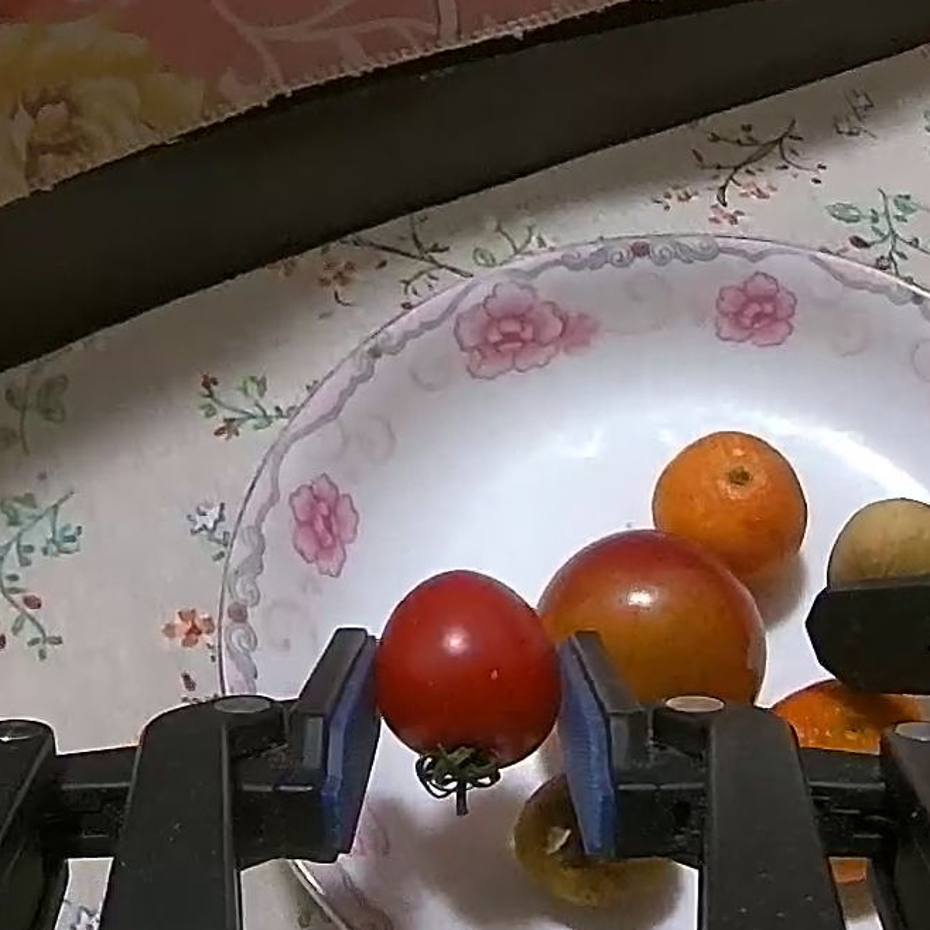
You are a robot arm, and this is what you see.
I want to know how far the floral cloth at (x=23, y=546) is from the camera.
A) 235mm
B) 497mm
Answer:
A)
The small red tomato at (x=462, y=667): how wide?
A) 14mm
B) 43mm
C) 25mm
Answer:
C)
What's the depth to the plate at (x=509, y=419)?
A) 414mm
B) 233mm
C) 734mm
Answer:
B)
